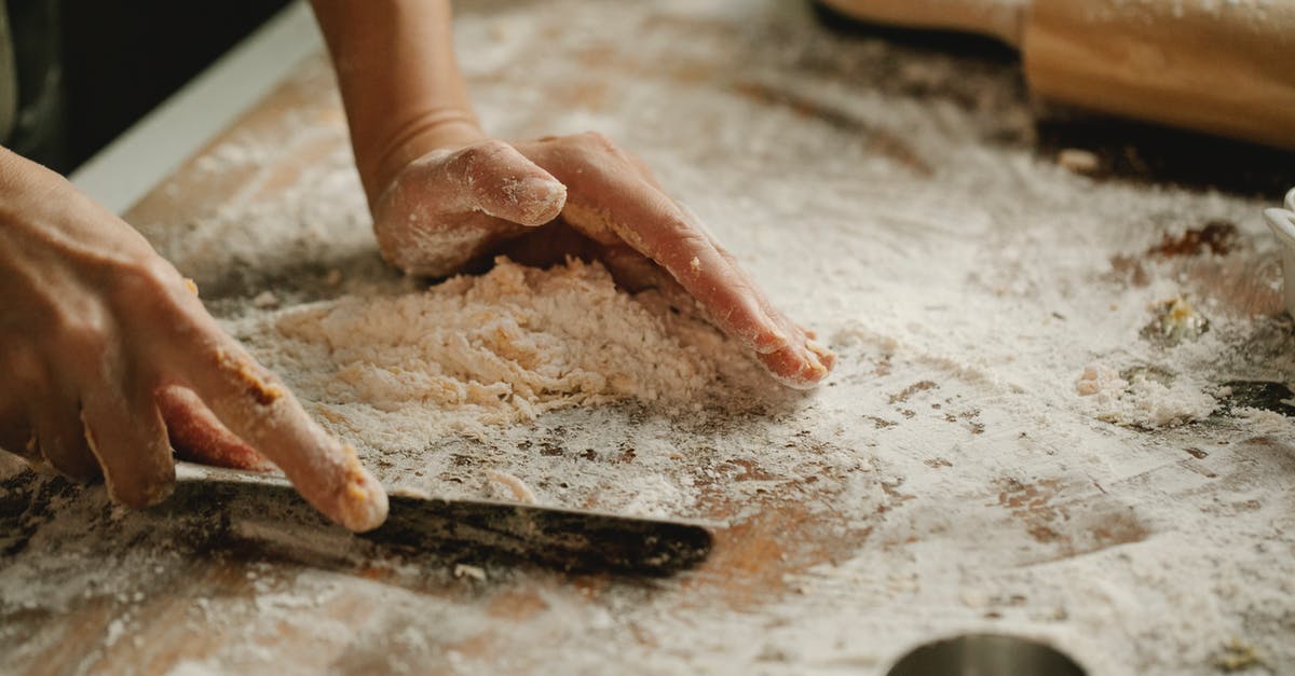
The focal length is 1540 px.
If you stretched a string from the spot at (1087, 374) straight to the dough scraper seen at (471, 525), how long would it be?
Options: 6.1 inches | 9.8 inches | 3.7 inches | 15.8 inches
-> 9.8 inches
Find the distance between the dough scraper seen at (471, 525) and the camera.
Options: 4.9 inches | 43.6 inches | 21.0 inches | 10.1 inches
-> 21.0 inches
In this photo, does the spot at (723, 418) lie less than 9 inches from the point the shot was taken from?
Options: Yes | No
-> No
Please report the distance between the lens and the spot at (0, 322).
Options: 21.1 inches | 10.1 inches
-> 21.1 inches
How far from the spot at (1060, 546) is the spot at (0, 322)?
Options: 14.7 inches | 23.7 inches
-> 14.7 inches
